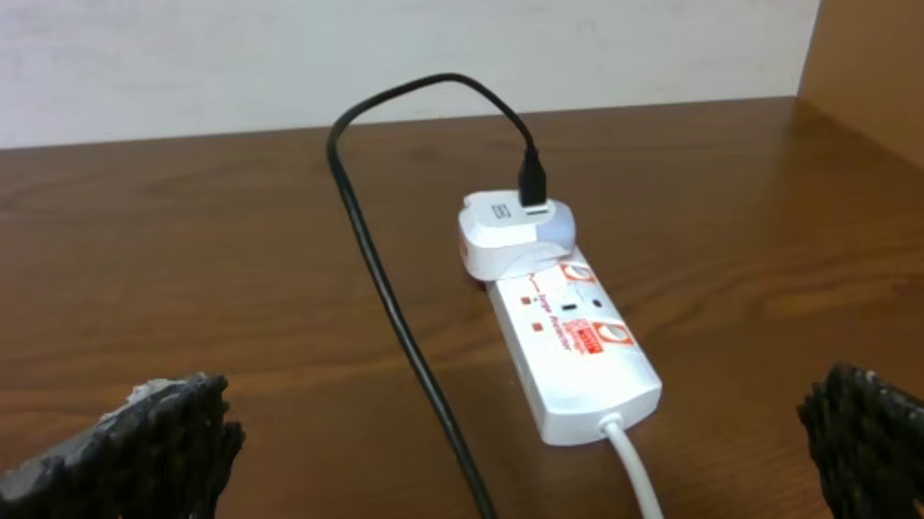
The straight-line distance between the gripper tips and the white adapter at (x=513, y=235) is 25.5 centimetres.
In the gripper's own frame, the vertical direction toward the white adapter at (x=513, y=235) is down.
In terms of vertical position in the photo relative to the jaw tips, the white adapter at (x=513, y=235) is further up.
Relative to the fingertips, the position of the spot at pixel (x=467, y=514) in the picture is lower.
